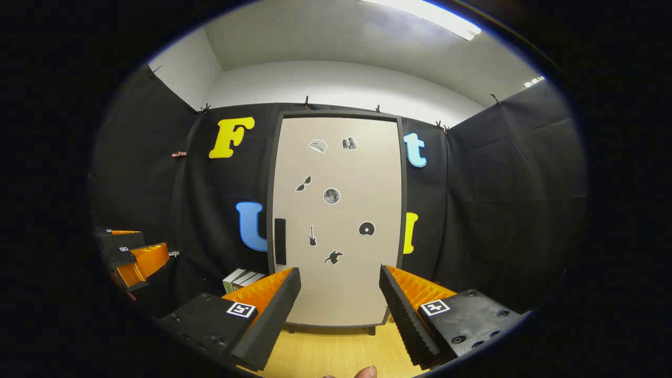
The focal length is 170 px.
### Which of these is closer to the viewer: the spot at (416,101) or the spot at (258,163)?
The spot at (258,163)

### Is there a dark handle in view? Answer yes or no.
Yes

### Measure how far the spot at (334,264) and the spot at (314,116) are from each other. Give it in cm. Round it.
49 cm

